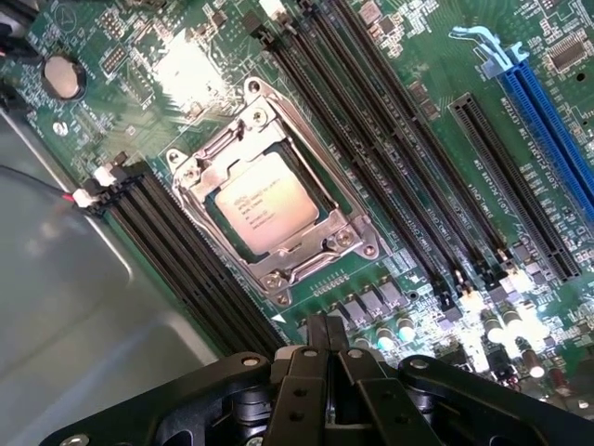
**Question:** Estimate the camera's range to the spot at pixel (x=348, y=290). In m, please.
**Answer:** 0.192 metres.

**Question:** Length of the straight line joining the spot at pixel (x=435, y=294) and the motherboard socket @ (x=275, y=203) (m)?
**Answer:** 0.087 metres.

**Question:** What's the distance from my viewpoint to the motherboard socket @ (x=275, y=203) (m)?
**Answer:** 0.178 metres.

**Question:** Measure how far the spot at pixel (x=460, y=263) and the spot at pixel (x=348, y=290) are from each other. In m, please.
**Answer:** 0.057 metres.

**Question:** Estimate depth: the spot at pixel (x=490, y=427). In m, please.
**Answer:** 0.083 metres.

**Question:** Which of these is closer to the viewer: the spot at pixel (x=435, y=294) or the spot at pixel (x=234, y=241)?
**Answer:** The spot at pixel (x=435, y=294).

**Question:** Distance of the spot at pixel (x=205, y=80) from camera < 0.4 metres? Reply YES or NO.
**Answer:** YES.

